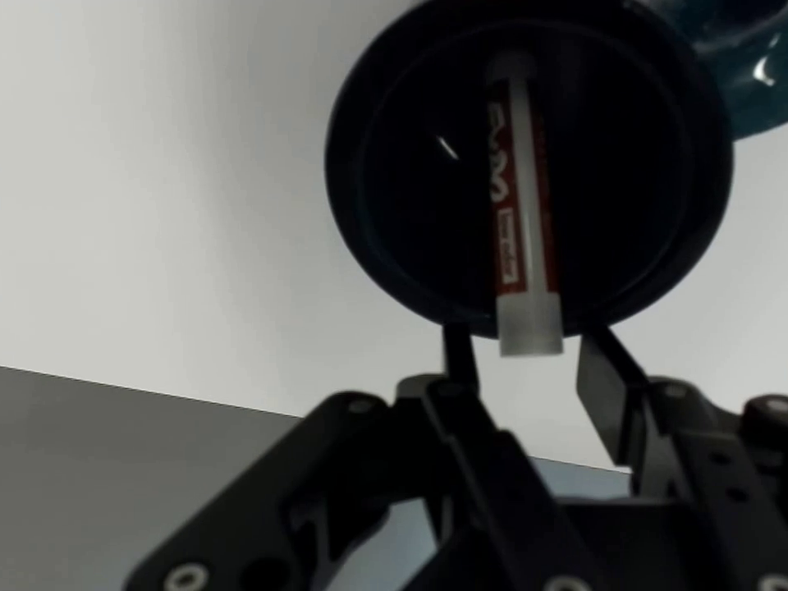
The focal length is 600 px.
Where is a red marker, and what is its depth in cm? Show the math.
Position in the image: (527, 188)
Endpoints: (515, 54), (530, 357)
Apparent size = √((530 - 515)² + (357 - 54)²) = 303 px
Physical size ≈ 8.9 cm
Depth = focal length × physical size / apparent size = 600 × 8.9 / 303 = 17.6 cm
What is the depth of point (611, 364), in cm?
14.1
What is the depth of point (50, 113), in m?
0.267
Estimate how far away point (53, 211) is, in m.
0.302
